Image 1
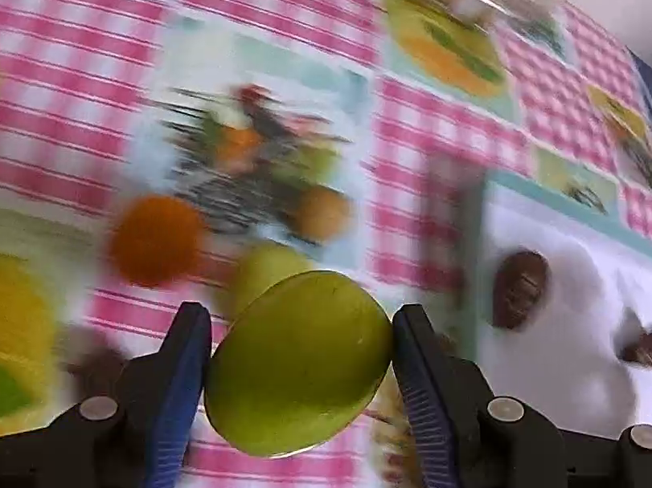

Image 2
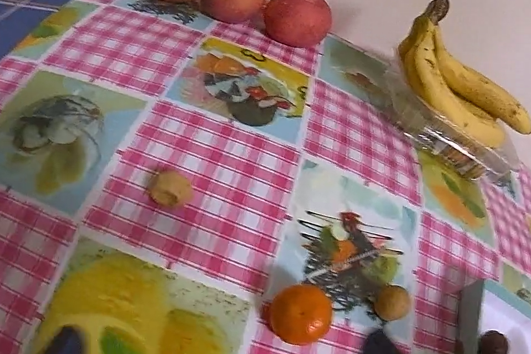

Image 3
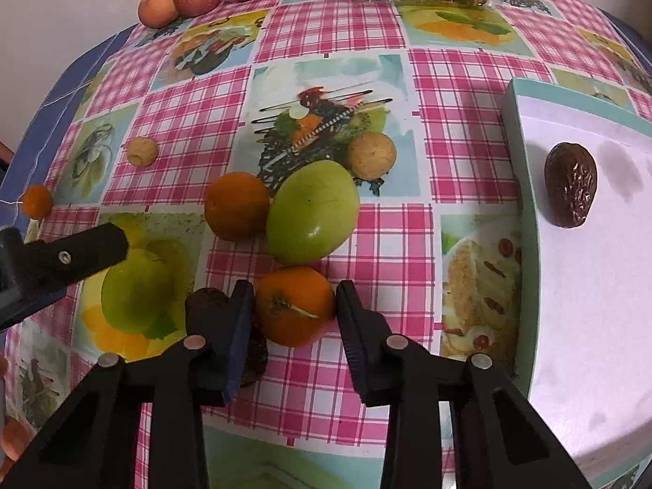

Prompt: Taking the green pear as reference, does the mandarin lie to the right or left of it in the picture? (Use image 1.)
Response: left

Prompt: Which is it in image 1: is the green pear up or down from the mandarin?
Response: down

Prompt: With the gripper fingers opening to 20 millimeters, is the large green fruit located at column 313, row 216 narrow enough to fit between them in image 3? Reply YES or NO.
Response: NO

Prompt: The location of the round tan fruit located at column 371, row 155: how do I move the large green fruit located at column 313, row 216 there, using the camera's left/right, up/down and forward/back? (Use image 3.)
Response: right: 31 millimeters, then up: 30 millimeters, then forward: 20 millimeters

